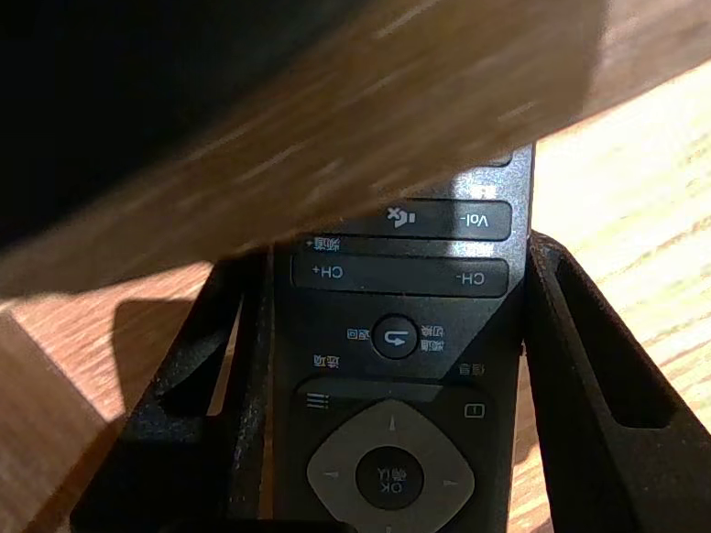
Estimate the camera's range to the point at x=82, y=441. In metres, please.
0.142
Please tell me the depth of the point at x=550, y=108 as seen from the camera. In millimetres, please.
137
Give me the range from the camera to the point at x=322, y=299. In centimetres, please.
8.9
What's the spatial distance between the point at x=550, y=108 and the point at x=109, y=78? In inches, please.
3.8
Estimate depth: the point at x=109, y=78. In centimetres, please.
11.6
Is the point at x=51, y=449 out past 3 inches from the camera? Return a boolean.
True
